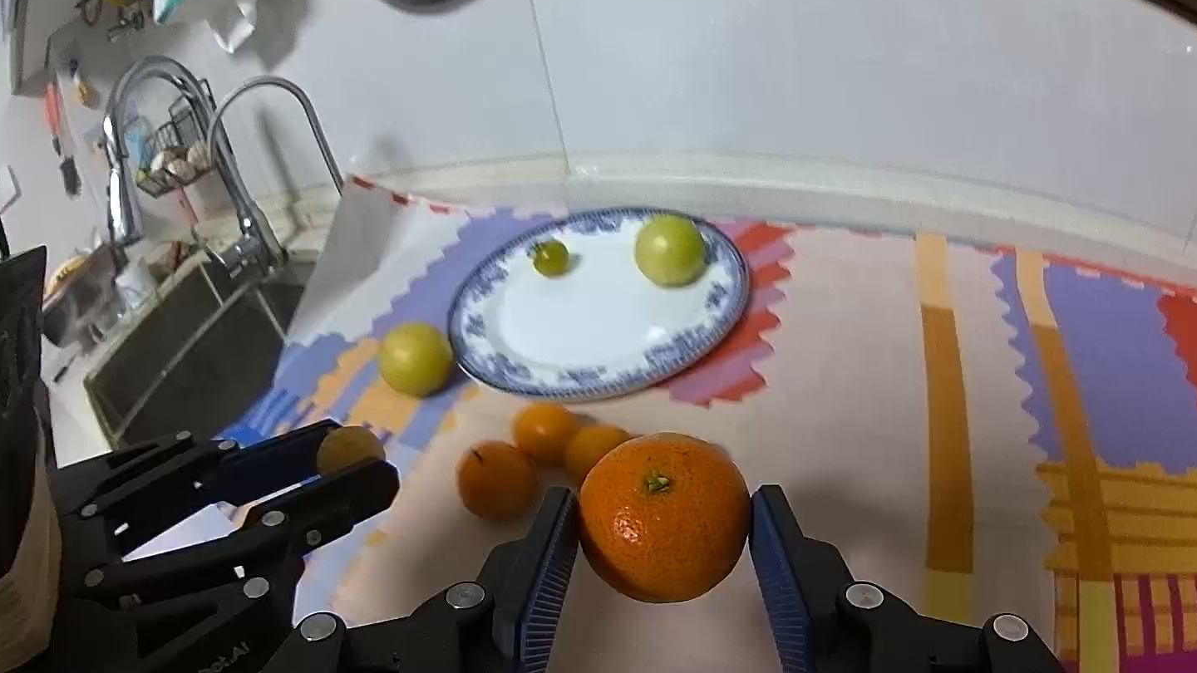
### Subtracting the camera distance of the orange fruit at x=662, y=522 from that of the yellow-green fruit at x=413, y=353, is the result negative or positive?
Positive

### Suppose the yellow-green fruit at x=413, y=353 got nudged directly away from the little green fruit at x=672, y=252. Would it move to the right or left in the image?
Left

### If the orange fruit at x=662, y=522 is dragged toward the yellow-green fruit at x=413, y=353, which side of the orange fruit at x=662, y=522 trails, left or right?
Right

